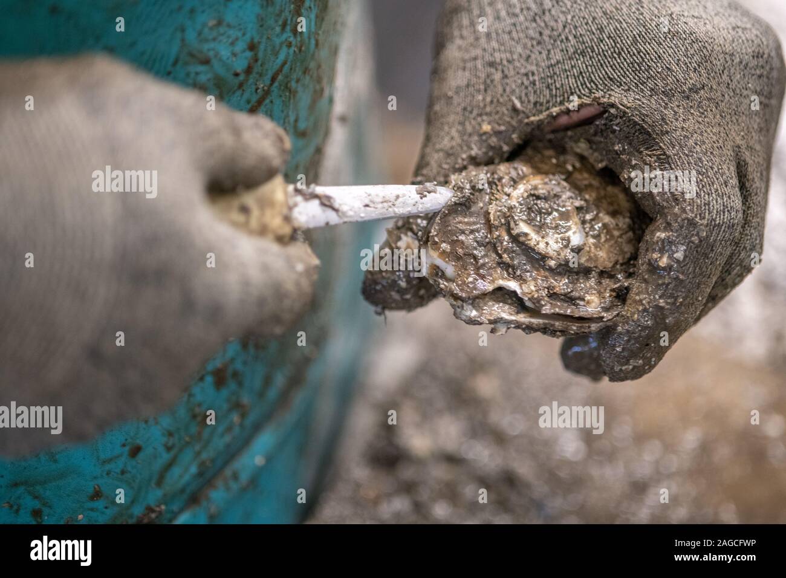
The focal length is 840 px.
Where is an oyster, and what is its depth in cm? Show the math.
Position in the image: (526, 245)
Edges: (366, 282), (646, 216)
Apparent size = sqrt((646 - 366)^2 + (282 - 216)^2) = 288 px
Actual size ≈ 8.7 cm
Distance = focal length * actual size / apparent size = 840 * 8.7 / 288 = 25.4 cm
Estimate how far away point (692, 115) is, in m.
0.247
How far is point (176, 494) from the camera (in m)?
0.286
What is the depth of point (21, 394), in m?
0.191
